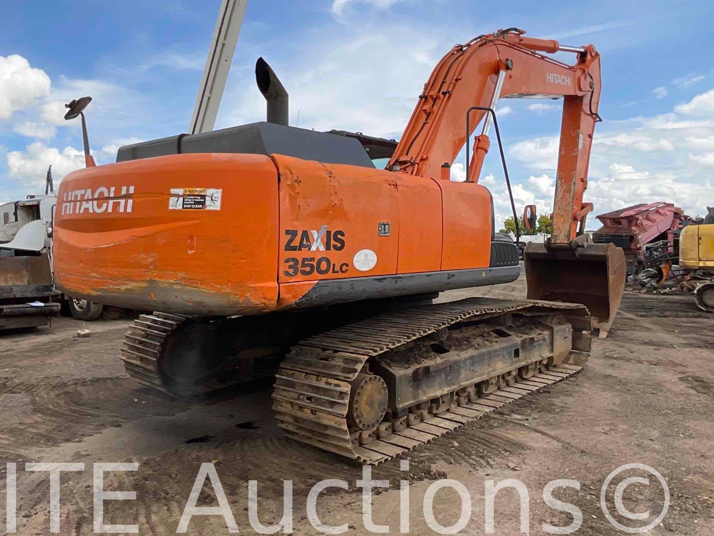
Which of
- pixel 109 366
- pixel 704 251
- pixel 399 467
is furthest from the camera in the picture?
pixel 704 251

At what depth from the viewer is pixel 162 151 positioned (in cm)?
392

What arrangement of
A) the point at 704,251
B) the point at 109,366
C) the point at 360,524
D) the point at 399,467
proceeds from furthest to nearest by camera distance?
1. the point at 704,251
2. the point at 109,366
3. the point at 399,467
4. the point at 360,524

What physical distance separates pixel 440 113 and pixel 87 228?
2.92m

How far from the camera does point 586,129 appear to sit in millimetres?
7547

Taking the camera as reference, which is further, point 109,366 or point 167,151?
point 109,366

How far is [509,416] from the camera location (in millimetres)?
4819

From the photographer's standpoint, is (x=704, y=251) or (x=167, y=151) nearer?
(x=167, y=151)

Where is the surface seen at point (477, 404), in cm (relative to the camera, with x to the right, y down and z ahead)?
(94, 106, 479)

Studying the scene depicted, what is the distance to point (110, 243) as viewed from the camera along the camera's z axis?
11.4 ft

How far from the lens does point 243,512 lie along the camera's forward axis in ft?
10.5

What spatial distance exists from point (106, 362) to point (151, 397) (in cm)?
171

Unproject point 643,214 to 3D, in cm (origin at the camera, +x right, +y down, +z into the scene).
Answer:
(827, -155, 1737)

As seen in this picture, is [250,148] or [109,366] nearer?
[250,148]

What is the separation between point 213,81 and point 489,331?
6.66 meters

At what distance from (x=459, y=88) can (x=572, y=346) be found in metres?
3.07

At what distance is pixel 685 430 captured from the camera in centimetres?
448

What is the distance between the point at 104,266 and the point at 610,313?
632 cm

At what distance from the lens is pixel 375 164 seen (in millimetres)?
4718

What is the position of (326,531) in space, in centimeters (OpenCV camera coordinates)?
(-15, 128, 300)

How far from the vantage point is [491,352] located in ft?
16.3

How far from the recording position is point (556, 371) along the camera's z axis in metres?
6.05

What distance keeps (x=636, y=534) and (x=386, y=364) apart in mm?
1674
